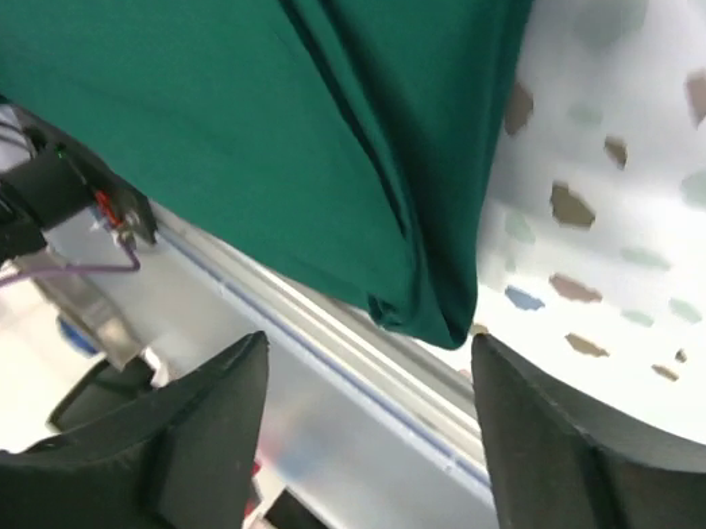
Is it the point at (x=80, y=184) or the point at (x=670, y=267) that's closer to the camera?
A. the point at (x=670, y=267) B. the point at (x=80, y=184)
A
Need to know if the point at (x=578, y=162) is further from the camera than the point at (x=64, y=216).
A. No B. Yes
A
How far is the point at (x=124, y=452) from me, looking through this camera?
A. 95 mm B. 67 mm
B
For this image, determine the depth of the point at (x=578, y=207).
A. 183 mm B. 54 mm C. 122 mm D. 81 mm
A
Depth reading at the point at (x=533, y=61)?
A. 86 mm B. 163 mm
B
